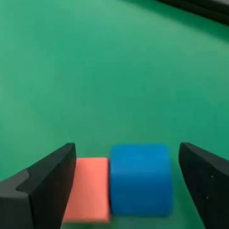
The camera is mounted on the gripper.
Ranking the smooth blue cube at pixel (x=139, y=178) and the point at (x=208, y=18) by depth, the farther comes out as the point at (x=208, y=18).
Measured from the camera, the point at (x=162, y=133) is 131mm away.
The distance from the camera to the point at (x=157, y=87) is 152mm.
Seen from the camera, of the point at (x=37, y=128) and the point at (x=99, y=9) the further one is the point at (x=99, y=9).
Going straight from the point at (x=120, y=156) to the smooth blue cube at pixel (x=139, y=178) covers 14mm.
